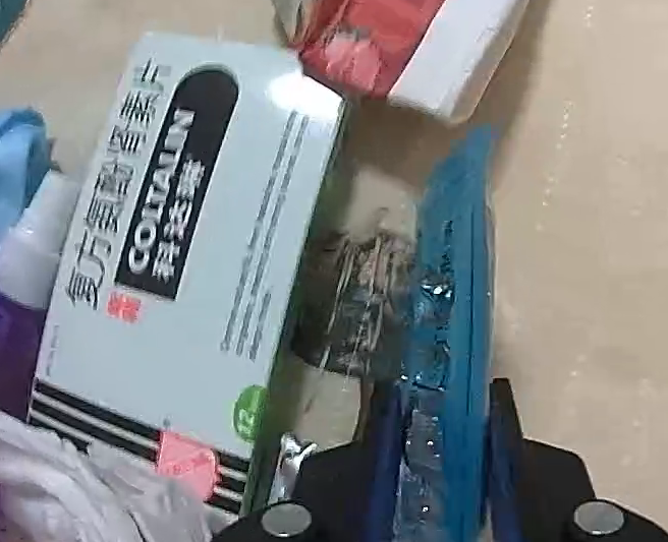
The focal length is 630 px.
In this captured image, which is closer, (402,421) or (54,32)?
(402,421)

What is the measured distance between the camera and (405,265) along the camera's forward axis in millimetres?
165

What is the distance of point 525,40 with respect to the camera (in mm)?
166

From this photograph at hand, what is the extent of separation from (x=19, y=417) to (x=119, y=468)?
0.163 ft

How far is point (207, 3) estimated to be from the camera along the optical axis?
0.195 metres

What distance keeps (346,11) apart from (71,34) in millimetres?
117

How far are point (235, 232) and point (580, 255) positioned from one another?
3.49 inches

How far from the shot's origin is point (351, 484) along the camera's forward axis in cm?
8.8

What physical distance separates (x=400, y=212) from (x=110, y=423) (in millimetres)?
96

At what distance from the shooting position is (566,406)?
148 millimetres

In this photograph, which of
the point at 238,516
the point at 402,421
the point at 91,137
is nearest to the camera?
the point at 402,421

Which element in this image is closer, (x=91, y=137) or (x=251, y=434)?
(x=251, y=434)

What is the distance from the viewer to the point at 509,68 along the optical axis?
166 mm

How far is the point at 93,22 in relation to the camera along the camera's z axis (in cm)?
20.6

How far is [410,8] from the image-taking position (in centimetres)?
15.0

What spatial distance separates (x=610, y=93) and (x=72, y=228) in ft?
0.513

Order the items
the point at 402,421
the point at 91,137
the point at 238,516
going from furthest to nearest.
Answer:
1. the point at 91,137
2. the point at 238,516
3. the point at 402,421

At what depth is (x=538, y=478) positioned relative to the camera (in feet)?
0.289

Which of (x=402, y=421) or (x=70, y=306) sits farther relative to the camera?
(x=70, y=306)

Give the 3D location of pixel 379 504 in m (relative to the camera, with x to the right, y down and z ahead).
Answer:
(0.006, 0.033, 0.085)

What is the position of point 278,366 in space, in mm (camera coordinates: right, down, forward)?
(-14, 23, 153)

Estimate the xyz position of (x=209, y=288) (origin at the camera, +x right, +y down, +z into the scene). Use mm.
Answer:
(-31, 4, 155)

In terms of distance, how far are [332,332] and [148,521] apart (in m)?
0.069
